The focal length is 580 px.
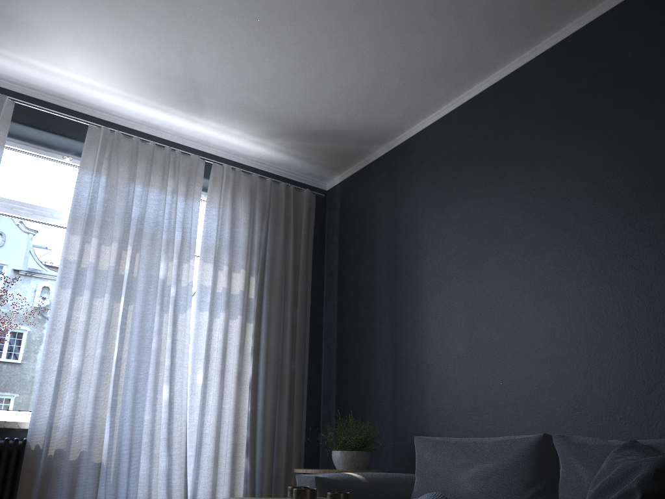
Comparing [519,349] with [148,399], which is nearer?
[519,349]

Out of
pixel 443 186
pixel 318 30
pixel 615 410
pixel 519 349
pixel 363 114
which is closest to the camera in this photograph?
pixel 615 410

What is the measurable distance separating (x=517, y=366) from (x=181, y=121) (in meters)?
2.88

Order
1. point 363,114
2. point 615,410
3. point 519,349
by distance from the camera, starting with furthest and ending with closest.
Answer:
point 363,114 → point 519,349 → point 615,410

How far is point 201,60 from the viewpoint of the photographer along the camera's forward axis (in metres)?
3.59

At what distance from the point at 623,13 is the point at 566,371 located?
1.87m

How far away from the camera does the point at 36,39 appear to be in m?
3.44

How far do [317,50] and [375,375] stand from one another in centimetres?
220

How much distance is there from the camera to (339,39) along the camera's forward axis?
339 centimetres

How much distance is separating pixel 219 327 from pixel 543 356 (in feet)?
7.13

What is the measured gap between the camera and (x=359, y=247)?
4560 millimetres

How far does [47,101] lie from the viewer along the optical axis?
3.95m

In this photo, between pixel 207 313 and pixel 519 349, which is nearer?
pixel 519 349

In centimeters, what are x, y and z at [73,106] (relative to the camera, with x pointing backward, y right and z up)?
(-403, -182, 107)

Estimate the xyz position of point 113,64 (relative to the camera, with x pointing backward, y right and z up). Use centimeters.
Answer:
(-365, -139, 123)

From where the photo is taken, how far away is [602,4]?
307 cm

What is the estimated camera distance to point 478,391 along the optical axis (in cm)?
326

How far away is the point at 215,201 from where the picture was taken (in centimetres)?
430

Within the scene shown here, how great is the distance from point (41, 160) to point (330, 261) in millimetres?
2307

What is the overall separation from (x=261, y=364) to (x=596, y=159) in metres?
2.53

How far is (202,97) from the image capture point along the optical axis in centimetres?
396

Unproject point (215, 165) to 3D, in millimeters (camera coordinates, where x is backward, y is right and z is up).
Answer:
(-4364, -883, 707)

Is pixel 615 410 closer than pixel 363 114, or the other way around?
pixel 615 410
